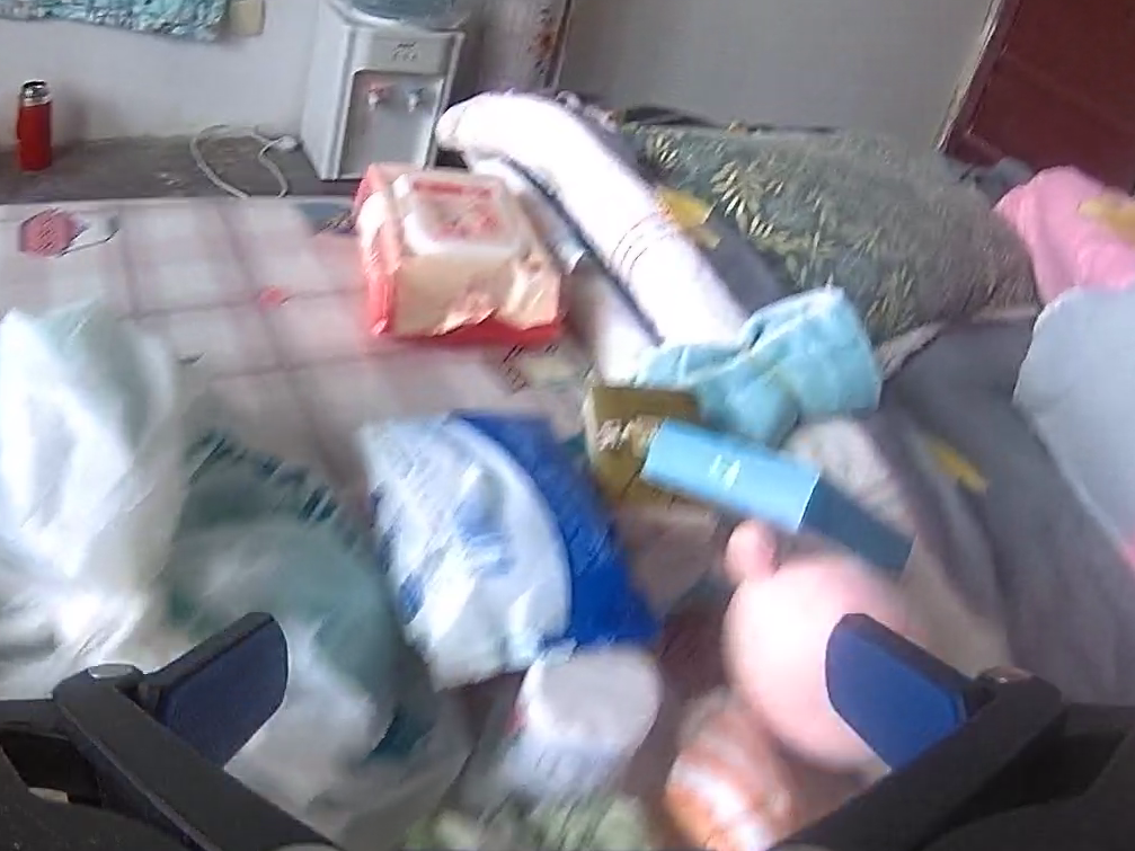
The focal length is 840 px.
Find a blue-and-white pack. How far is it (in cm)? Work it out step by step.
Pixel: (502, 553)
Endpoints: (384, 562), (605, 513)
Apparent span = √((605 - 384)² + (562 - 513)²) = 226 px
True span ≈ 8.3 cm
Distance from the camera = focal length · true span / apparent span = 840 · 8.3 / 226 = 30.8 cm
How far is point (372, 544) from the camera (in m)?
0.309
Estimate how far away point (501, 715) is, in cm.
32.6
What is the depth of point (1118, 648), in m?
0.397
